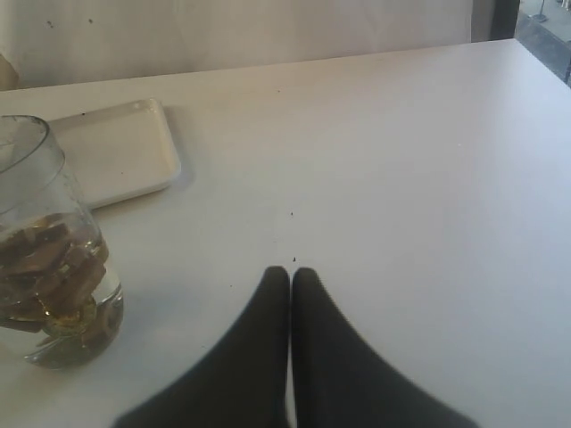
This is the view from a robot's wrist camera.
1. Point x=300, y=216 further away than point x=424, y=100? Return a boolean.
false
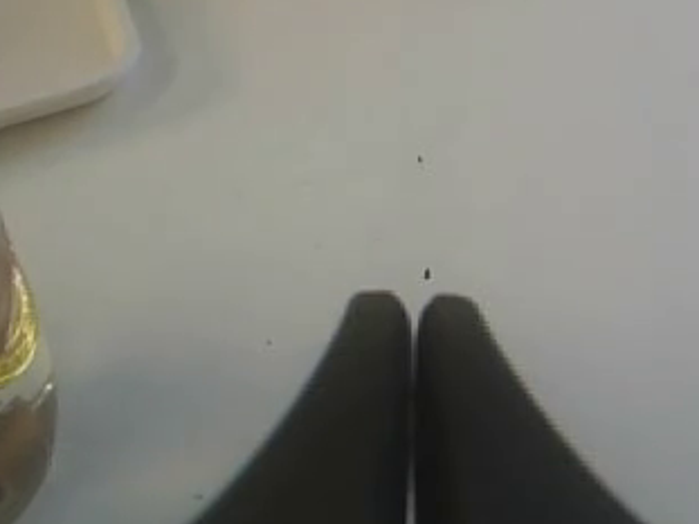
2. Point x=129, y=55 further away than point x=520, y=459? Return a boolean.
true
